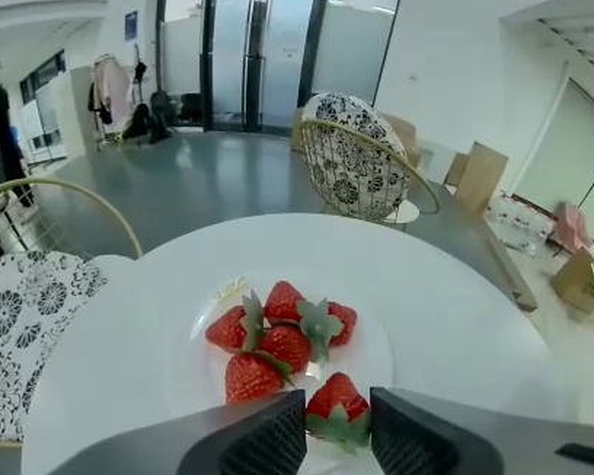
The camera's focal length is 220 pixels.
From this vantage point, how far off is the spot at (489, 212), in m? -> 2.6
What distance separates the spot at (192, 212) from the camera, in m? -> 1.8
How far is the spot at (286, 185) from me, looking through this camera, in m? -> 2.3
Estimate the distance from the camera to the spot at (175, 245). I need it in m. -> 0.2
Find the depth of the spot at (420, 140). I need it in m. -> 2.6
Of the spot at (195, 96) and the spot at (511, 276), is the latter farther from the camera? -> No
